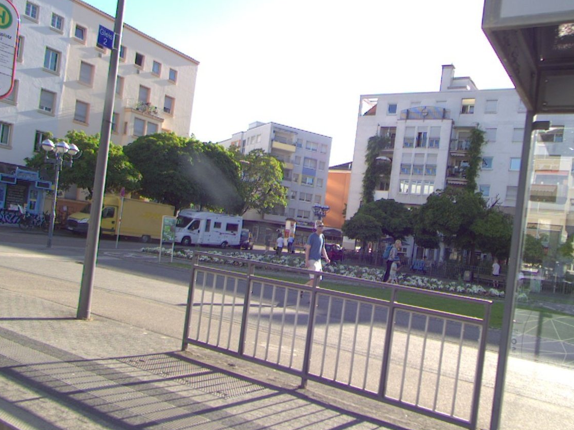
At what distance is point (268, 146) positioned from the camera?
80488mm

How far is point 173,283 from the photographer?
13178mm

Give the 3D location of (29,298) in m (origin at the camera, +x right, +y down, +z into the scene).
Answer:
(-3.48, 1.10, 7.04)

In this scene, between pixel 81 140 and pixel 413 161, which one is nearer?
pixel 81 140

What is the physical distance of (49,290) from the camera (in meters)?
8.50

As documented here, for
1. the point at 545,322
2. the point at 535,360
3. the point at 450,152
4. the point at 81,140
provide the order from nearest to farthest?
the point at 535,360 → the point at 545,322 → the point at 81,140 → the point at 450,152

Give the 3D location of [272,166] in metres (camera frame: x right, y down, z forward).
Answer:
(-1.99, -6.51, 71.26)

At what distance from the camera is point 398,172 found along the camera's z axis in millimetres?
55064

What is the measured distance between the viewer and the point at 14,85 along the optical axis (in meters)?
7.69

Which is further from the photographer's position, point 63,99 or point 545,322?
point 63,99

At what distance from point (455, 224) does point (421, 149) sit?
26231 millimetres

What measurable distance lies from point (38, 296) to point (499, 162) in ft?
162

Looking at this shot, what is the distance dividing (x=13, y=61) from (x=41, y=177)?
89.9 ft

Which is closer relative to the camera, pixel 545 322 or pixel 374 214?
pixel 545 322

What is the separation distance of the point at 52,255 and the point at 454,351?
1398 centimetres

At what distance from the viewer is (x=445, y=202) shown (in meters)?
29.5

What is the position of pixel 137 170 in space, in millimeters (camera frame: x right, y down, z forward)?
(-11117, -3188, 38831)

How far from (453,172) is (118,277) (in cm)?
4717

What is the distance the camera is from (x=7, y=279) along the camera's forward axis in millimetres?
9655

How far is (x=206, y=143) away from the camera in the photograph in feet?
143

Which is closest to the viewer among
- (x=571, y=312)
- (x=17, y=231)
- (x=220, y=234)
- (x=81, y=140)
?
(x=571, y=312)

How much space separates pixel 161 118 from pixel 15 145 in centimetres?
1436

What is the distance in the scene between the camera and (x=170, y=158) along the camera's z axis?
39337 mm
